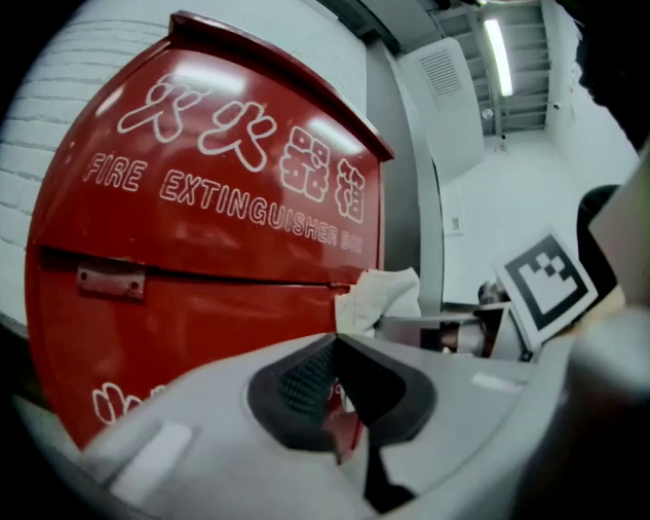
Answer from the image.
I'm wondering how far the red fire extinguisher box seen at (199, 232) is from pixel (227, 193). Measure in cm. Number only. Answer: 2.9
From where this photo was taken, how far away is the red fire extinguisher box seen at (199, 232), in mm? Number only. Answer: 73
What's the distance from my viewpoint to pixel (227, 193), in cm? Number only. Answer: 8.2
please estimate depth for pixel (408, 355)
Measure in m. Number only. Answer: 0.063
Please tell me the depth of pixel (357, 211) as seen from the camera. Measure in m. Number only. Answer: 0.170
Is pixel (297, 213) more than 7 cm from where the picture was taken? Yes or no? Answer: yes
